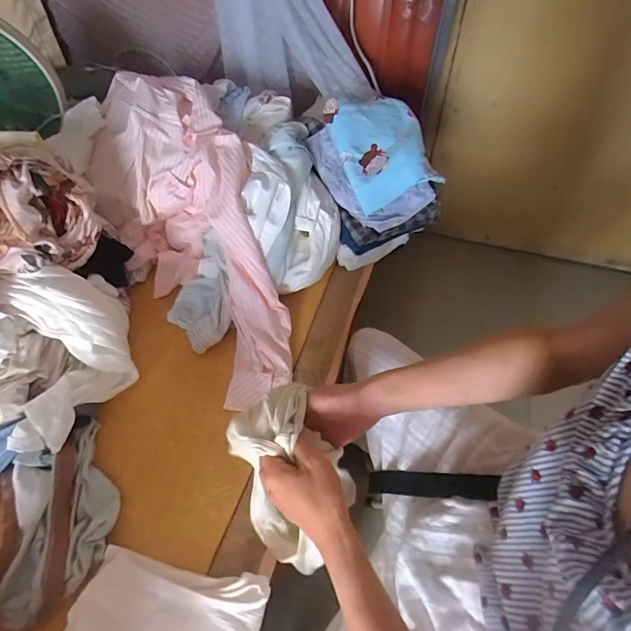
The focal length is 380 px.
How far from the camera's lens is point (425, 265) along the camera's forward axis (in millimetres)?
1375

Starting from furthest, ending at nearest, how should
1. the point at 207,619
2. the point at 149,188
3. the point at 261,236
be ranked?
the point at 149,188 > the point at 261,236 > the point at 207,619

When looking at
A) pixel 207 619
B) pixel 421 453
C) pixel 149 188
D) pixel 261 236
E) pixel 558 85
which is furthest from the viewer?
pixel 558 85

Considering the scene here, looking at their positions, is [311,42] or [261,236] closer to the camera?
[261,236]

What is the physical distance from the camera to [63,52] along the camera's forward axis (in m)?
1.11

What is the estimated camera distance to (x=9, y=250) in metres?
0.56

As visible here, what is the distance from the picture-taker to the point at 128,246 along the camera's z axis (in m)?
0.77

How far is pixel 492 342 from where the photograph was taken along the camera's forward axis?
0.40 metres

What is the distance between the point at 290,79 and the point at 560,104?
2.927ft

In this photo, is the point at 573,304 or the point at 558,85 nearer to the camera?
the point at 558,85

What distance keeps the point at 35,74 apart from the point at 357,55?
2.096 feet

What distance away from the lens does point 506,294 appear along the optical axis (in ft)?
4.55

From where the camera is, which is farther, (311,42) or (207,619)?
(311,42)

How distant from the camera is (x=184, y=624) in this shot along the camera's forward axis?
1.460 feet

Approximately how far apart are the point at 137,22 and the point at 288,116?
545 millimetres

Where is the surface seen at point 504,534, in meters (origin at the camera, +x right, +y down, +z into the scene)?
(0.156, 0.181, 0.313)

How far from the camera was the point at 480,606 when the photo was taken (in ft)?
1.19

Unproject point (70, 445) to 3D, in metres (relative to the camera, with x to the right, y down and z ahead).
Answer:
(-0.365, 0.194, 0.564)

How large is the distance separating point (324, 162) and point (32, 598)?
77.2cm

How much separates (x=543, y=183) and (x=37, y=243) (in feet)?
5.05

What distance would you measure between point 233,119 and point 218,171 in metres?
0.16

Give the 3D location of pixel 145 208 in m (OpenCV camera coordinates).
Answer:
(-0.326, -0.205, 0.727)

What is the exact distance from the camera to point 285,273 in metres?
0.68
